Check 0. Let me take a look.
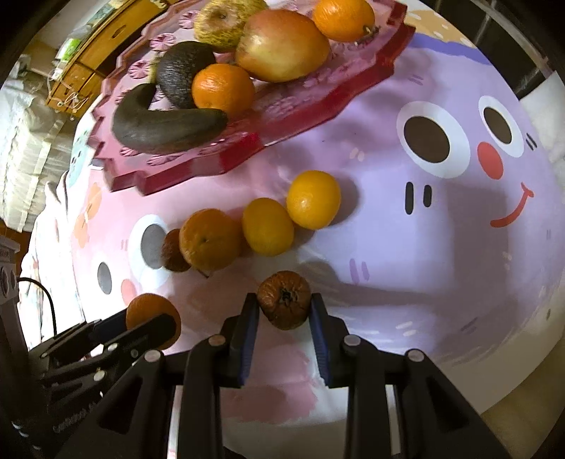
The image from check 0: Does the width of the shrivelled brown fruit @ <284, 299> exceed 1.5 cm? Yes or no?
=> yes
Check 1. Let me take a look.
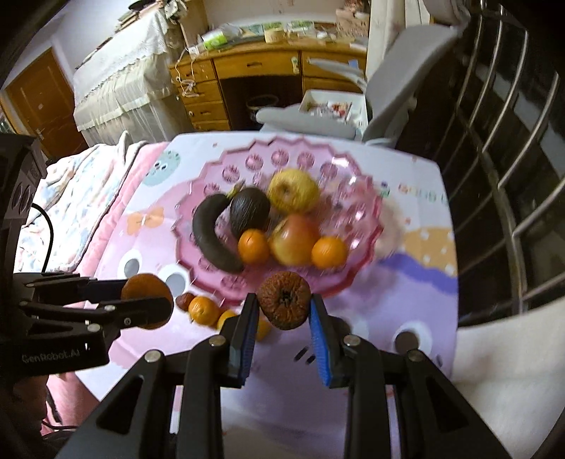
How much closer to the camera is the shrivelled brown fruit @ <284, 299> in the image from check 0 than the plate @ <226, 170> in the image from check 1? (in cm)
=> 22.1
